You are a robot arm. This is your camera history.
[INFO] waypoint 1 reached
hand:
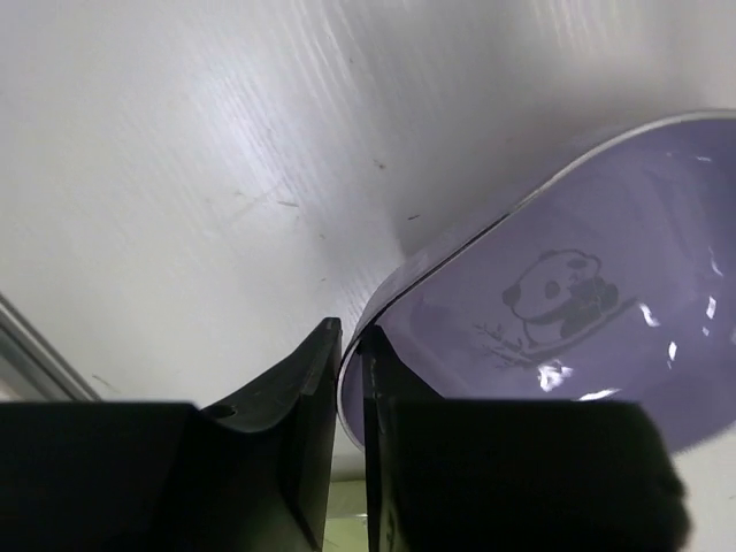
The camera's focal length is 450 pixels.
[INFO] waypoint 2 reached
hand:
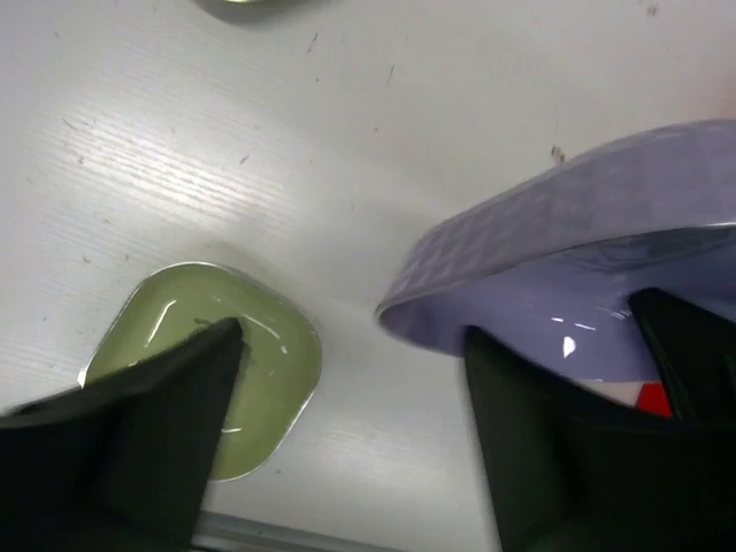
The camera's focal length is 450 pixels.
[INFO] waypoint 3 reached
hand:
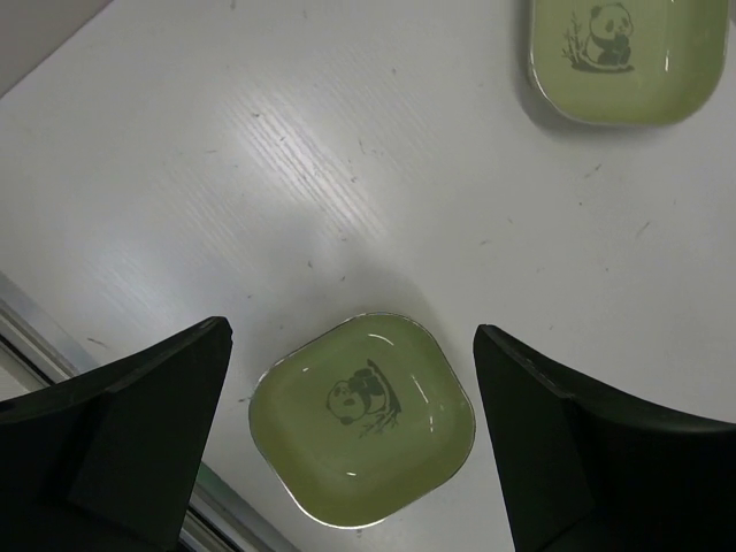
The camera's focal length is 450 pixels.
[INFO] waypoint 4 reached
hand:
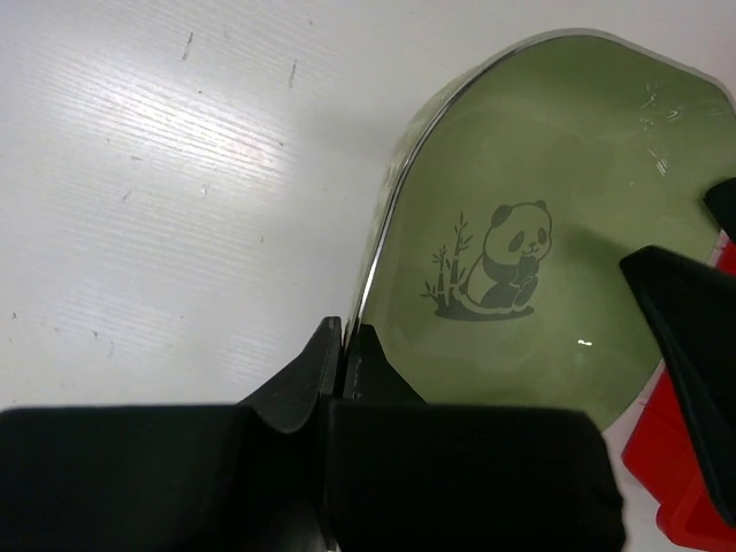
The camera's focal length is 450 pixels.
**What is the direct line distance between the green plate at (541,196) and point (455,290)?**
49 mm.

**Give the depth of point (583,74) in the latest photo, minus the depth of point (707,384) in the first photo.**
-24 mm.

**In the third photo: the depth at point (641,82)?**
338 mm.

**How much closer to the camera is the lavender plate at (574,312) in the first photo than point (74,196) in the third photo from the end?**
131 mm.

